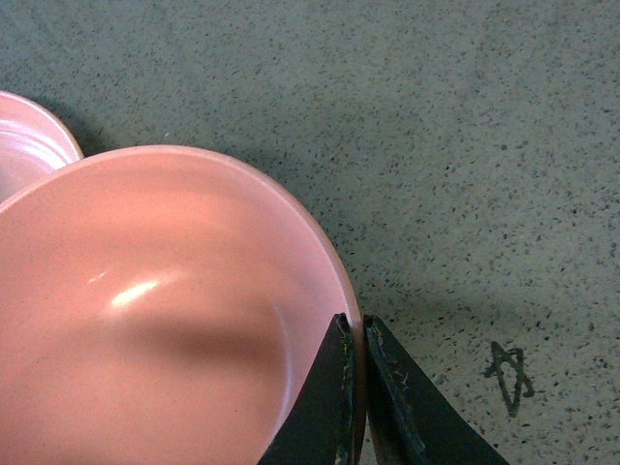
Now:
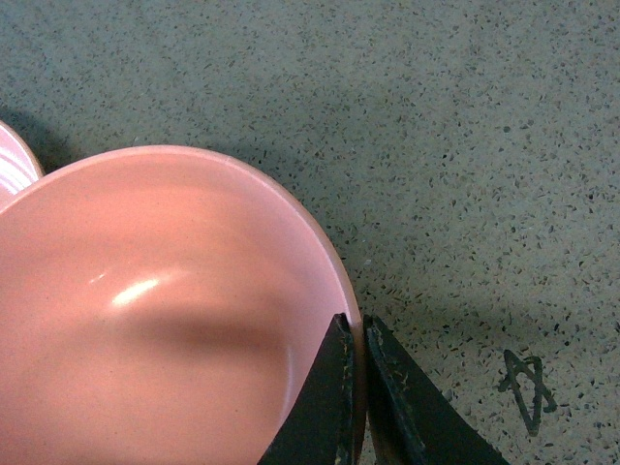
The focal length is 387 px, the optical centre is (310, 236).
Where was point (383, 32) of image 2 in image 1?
[397, 53]
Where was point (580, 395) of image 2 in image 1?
[555, 384]
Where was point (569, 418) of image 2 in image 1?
[544, 402]
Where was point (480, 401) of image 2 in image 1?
[468, 385]
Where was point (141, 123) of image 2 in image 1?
[172, 120]
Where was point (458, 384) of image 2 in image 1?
[450, 369]
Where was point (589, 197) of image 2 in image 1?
[573, 211]
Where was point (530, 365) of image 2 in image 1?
[513, 356]
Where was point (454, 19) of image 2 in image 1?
[462, 46]
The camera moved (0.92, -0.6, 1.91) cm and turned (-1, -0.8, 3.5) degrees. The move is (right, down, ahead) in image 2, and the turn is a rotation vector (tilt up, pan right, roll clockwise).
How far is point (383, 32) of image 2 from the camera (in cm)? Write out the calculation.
Match in image 1: (397, 53)
Lens distortion: small
With the camera's turn undone = (397, 53) rotated by (1, 0.8, -3.5) degrees = (392, 39)
Parallax in x = 392 − 383 = 9 px, too small to triangulate
Estimated depth ≈ 21.0 cm
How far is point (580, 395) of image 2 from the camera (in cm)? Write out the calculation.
Match in image 1: (555, 384)
Lens distortion: small
With the camera's turn undone = (555, 384) rotated by (1, 0.8, -3.5) degrees = (570, 362)
Parallax in y = 362 − 395 = -33 px
Pixels from centre = 362 − 236 = 126 px
Depth = (focal length × move down − pixels from centre × move ahead) ÷ parallax = (387 × (-0.6) − 126 × 1.91) ÷ (-33) = (-232.2 − 240.66) ÷ (-33) = -472.86 ÷ (-33) = 14.3 cm
